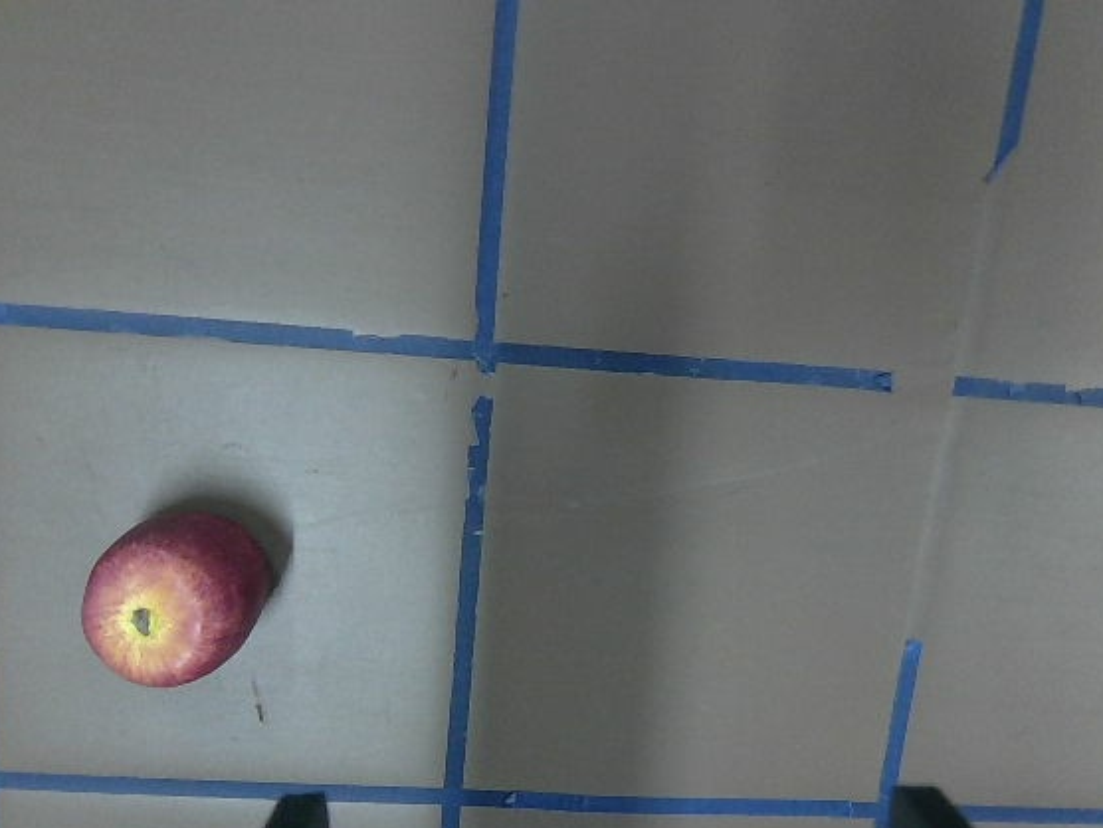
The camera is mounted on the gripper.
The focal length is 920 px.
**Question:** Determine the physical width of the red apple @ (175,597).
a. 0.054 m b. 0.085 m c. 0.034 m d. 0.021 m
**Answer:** b

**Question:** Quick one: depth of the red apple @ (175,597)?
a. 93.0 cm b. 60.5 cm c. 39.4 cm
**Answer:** c

